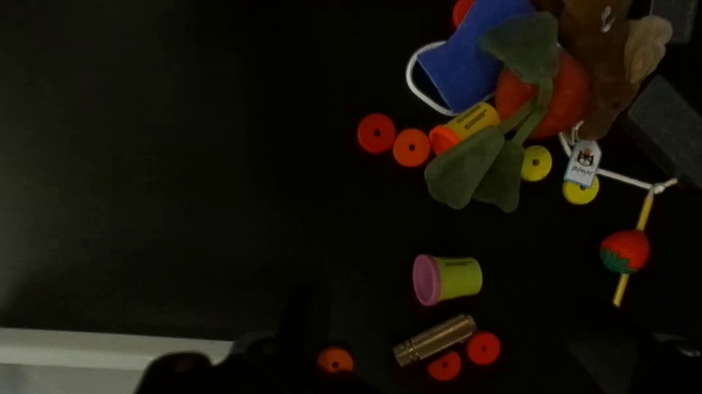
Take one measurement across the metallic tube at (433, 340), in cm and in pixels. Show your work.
Physical size ≈ 9.0 cm
Edge pixels: (395, 358), (474, 321)
Size in pixels = √((474 - 395)² + (358 - 321)²) = 87 px
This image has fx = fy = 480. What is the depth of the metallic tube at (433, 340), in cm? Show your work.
Depth = focal length · physical size / size in pixels = 480 · 9.0 / 87 = 49.7 cm
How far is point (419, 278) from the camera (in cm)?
47.9
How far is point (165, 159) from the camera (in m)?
0.422
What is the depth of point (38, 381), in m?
0.445
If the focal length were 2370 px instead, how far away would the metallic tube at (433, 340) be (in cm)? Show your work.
Depth = focal length · physical size / size in pixels = 2370 · 9.0 / 87 = 245.2 cm
